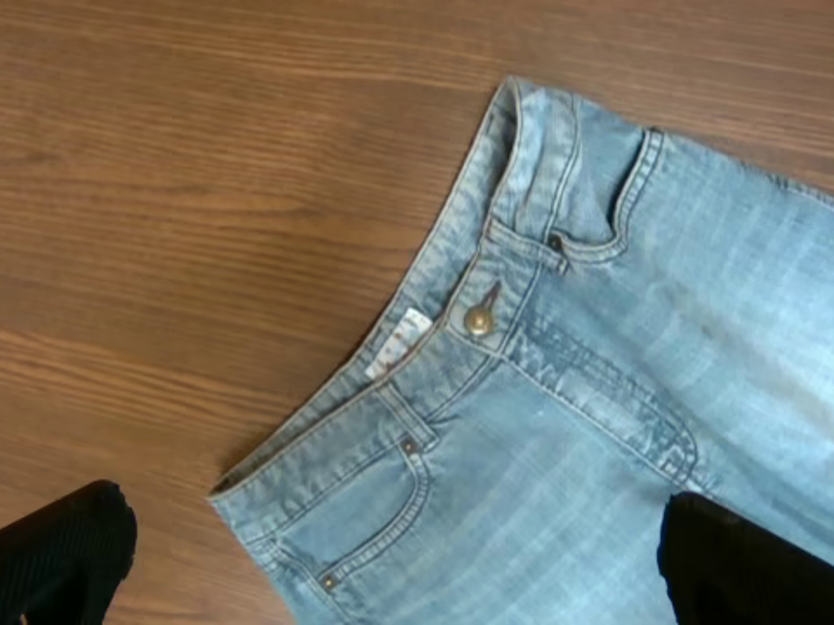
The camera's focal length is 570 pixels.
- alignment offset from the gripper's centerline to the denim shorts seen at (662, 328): Right: 16.2 cm / down: 8.6 cm
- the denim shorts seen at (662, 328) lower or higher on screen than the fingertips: Higher
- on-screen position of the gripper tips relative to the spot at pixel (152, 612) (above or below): Above
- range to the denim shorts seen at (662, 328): 34.1 cm
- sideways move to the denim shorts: Right: 16.2 cm
